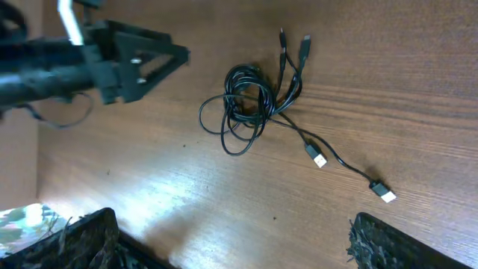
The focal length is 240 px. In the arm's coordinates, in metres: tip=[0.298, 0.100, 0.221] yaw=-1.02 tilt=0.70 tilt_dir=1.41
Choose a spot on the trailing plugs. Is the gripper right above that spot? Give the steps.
Trailing plugs: pixel (317, 158)
Where the gripper would land: (342, 164)
Error right in the picture ≈ -0.028 m
Error up in the picture ≈ 0.006 m
Picture right, in the arm's axes = (cos(yaw), sin(yaw)) = (cos(-1.02), sin(-1.02)) = (0.523, -0.852)
Picture up, in the arm's axes = (-sin(yaw), cos(yaw)) = (0.852, 0.523)
Move = error right × picture right + error up × picture up = -0.028 × (0.523, -0.852) + 0.006 × (0.852, 0.523) = (-0.010, 0.027) m
New position = tip + move = (0.298, 0.100) + (-0.010, 0.027) = (0.288, 0.127) m
Distance to move = √((-0.010)² + 0.027²) = 0.029 m
Lined up (within 0.02 m)? 0.029 ≥ 0.02, so no
